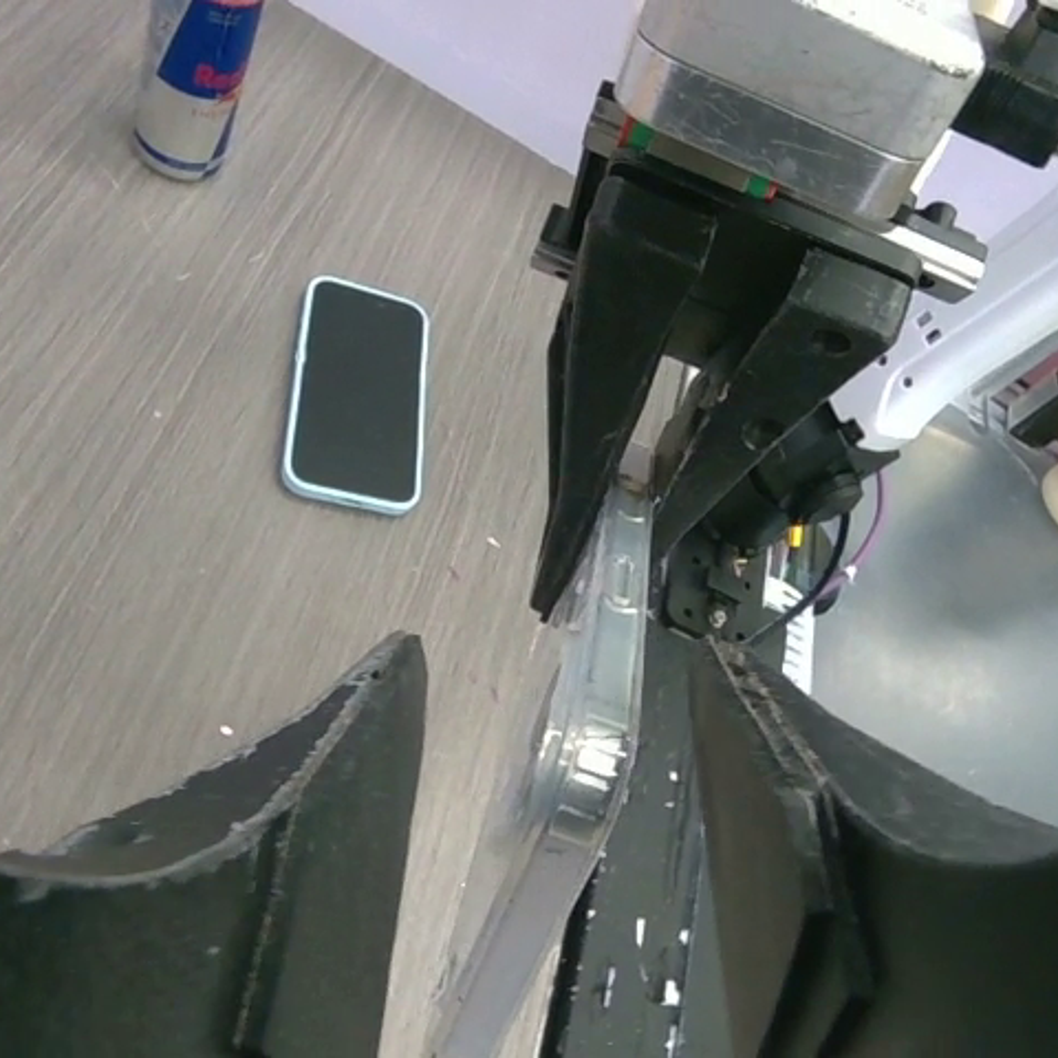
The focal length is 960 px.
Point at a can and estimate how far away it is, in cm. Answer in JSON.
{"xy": [188, 122], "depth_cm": 53.8}
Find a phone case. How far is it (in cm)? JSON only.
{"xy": [298, 486], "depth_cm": 51.1}
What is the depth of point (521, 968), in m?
0.15
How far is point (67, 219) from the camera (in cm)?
52.8
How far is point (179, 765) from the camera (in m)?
0.43
